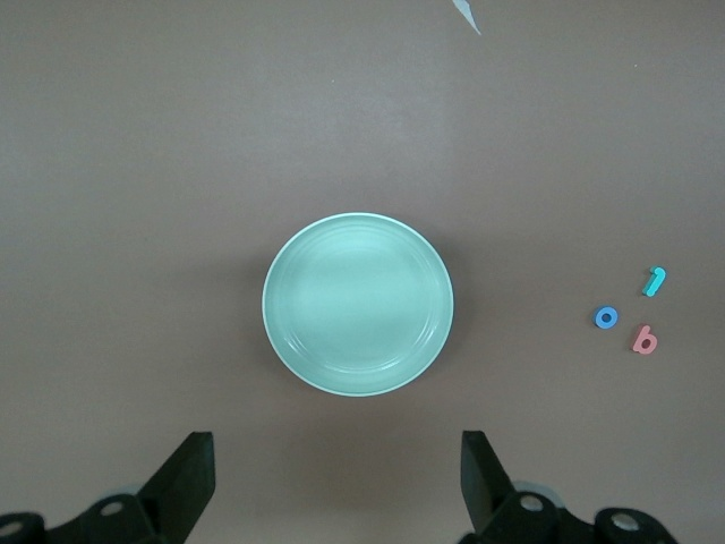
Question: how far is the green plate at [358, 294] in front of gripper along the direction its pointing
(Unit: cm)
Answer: 31.1

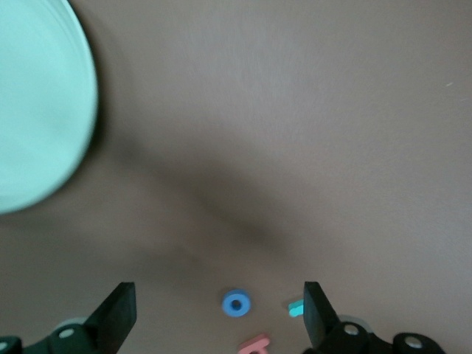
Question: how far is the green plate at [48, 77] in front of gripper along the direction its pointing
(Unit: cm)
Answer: 6.6

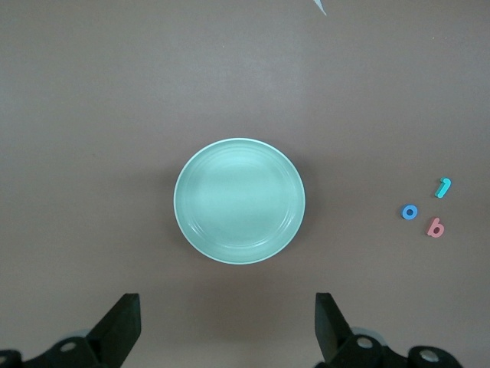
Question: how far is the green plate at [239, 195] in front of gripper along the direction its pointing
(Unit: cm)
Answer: 30.4

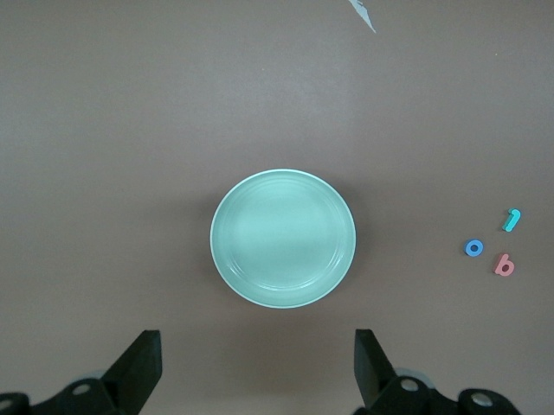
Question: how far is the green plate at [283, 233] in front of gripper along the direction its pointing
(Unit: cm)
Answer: 31.2

